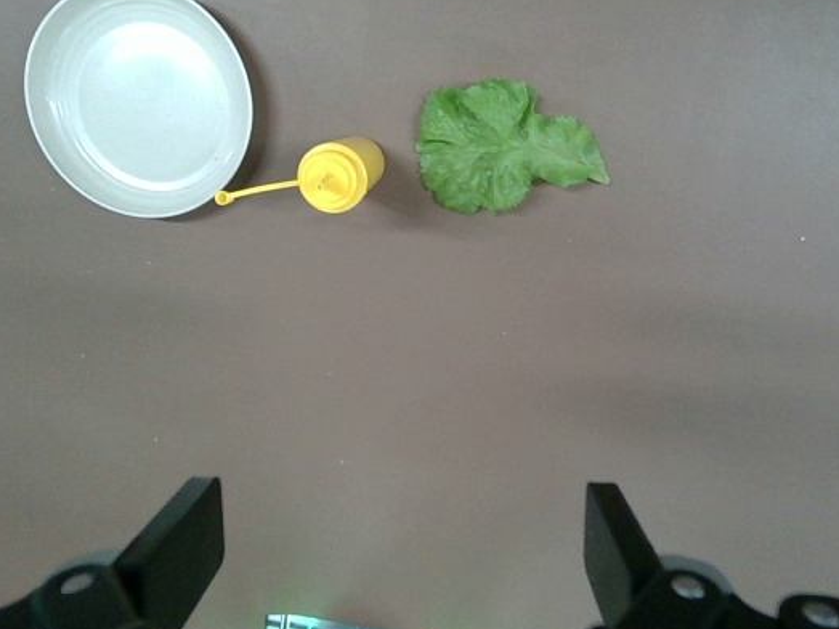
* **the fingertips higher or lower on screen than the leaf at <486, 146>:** Lower
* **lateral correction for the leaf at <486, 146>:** Right
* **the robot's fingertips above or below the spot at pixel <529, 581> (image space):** Above
